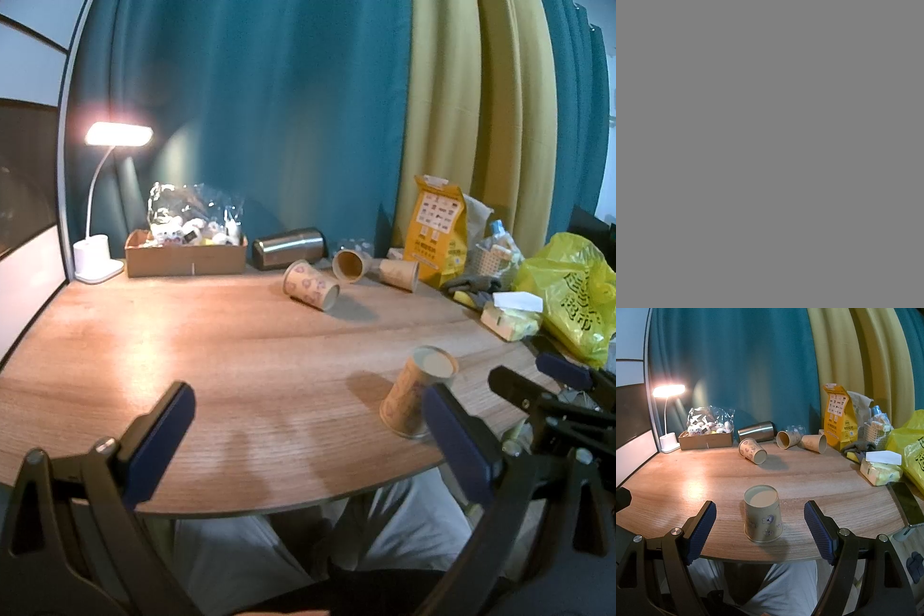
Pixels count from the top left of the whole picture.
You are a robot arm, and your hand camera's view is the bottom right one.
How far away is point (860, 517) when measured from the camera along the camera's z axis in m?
0.249

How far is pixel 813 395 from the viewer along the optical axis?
64.5cm

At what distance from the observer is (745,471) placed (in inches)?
17.01

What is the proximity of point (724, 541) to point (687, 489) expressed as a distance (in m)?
0.202

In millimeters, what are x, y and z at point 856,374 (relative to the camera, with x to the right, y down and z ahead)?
(441, -431, 537)

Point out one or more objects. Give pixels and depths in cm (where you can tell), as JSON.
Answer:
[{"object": "wooden table", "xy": [690, 478], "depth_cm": 39.2}, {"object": "cardboard box", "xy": [706, 440], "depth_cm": 58.5}, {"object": "tissue pack", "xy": [880, 469], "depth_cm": 31.4}, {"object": "phone", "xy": [907, 504]}, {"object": "yellow plastic bag", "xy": [923, 452]}, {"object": "printed paper cup", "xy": [763, 514], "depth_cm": 19.9}]

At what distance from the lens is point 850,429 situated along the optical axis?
0.496 metres

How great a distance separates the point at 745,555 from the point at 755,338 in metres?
0.764

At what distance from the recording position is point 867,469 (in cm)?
34.8

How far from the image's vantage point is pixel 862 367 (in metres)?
0.515

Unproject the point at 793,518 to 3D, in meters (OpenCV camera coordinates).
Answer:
(0.047, 0.111, 0.269)

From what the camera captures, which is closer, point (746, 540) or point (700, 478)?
point (746, 540)

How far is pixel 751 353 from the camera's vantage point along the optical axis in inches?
20.47

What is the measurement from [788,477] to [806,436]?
0.223 meters

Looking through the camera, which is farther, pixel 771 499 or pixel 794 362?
pixel 794 362

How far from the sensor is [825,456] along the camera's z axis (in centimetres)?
49.9

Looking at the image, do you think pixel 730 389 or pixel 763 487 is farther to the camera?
pixel 730 389

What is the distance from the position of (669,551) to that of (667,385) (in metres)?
0.734
